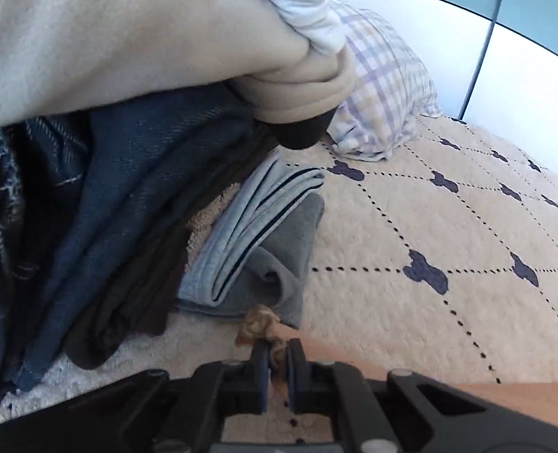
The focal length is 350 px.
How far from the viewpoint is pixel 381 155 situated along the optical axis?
1.970 feet

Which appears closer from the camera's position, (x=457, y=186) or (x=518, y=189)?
(x=457, y=186)

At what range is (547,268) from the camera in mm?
458

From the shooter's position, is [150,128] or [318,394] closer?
[318,394]

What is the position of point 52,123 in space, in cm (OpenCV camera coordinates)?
(-8.3, -4.0, 10.8)

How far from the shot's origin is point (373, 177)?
542mm

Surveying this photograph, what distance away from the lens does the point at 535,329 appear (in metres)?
0.332

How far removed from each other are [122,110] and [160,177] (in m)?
0.029

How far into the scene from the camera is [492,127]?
1357 millimetres

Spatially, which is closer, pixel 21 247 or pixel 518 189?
pixel 21 247

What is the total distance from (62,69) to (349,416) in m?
0.106

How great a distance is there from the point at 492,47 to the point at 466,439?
1.680m

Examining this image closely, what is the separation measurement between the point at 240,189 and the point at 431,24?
1.494 metres

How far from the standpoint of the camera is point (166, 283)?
0.801ft

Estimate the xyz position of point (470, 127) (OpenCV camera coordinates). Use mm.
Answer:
(619, -336, 1002)

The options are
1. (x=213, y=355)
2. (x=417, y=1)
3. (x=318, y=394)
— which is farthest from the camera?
(x=417, y=1)

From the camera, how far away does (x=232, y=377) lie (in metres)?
0.096

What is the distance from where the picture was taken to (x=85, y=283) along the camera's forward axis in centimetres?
13.6

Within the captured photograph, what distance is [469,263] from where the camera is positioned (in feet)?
1.353

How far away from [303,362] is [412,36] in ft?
5.455

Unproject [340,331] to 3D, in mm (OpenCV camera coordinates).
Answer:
(52, 87, 285)

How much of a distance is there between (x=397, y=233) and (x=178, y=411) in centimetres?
40.2

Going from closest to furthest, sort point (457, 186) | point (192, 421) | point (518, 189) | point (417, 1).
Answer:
1. point (192, 421)
2. point (457, 186)
3. point (518, 189)
4. point (417, 1)
